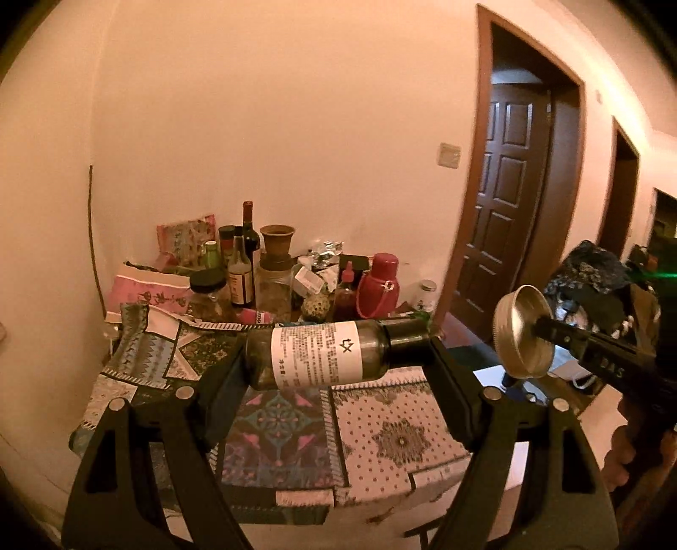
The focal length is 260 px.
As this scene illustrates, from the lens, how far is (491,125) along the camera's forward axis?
1348mm

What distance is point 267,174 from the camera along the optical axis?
28.86 inches

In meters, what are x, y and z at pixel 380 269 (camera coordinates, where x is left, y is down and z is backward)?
(-0.095, -0.008, -0.587)

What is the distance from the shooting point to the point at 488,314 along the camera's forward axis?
163.5cm

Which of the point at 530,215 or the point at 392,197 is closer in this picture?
the point at 392,197

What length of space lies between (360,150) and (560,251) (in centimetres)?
127.1

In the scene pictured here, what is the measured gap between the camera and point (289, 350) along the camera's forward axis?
9.7 centimetres

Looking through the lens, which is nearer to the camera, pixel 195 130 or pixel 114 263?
pixel 195 130

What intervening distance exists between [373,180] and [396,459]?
75.5 cm

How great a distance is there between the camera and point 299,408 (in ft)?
1.374

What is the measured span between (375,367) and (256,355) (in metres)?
0.048

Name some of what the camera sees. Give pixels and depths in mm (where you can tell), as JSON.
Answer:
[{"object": "clay pot", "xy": [277, 241], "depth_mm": 566}, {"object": "patterned patchwork cloth", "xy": [381, 427], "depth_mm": 393}, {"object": "dark glass bottle", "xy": [330, 356]}, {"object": "lid", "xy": [523, 332]}]

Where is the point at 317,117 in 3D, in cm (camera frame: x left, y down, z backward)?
(6.2, -46.6, -68.1)

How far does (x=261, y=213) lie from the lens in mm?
781

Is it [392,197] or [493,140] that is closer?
[392,197]

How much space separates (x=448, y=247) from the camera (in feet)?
3.138

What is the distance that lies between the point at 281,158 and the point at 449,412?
0.782 meters

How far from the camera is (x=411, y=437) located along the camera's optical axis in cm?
37.3
